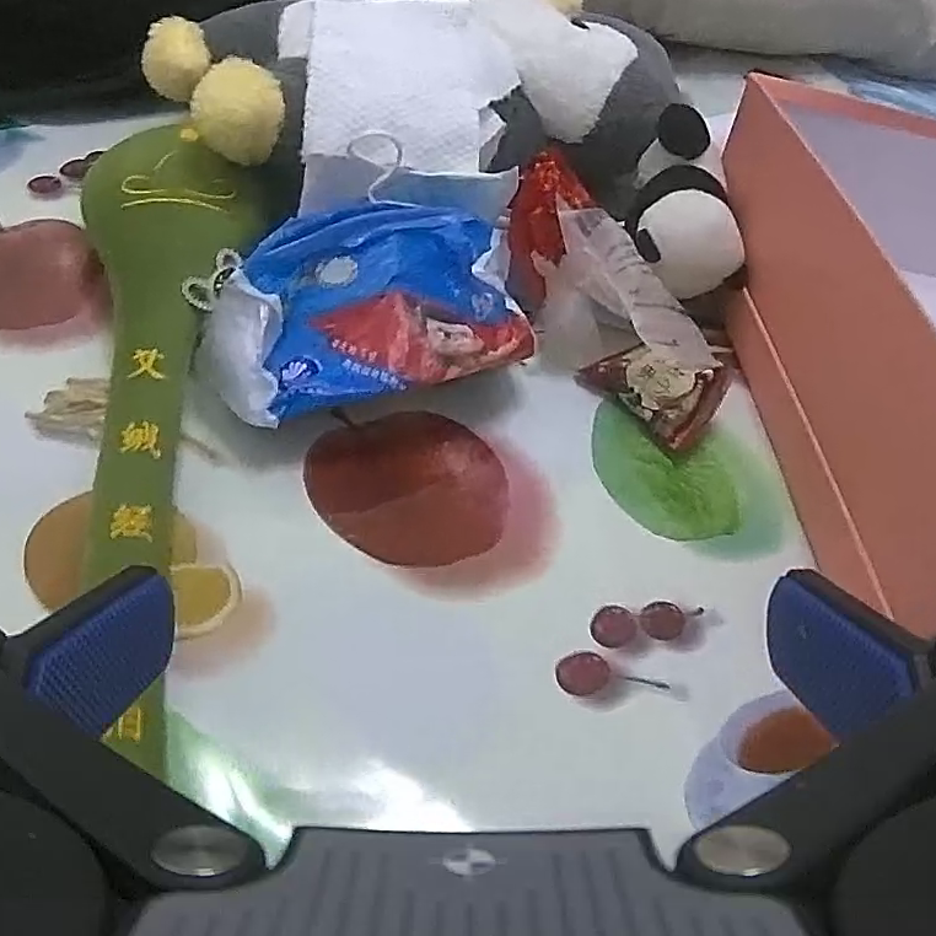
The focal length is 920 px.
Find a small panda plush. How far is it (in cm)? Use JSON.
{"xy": [683, 226], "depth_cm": 47.9}
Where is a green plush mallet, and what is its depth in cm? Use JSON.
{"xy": [165, 204], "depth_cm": 41.1}
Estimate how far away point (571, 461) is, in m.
0.41
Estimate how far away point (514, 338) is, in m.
0.41
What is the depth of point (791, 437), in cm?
42.6
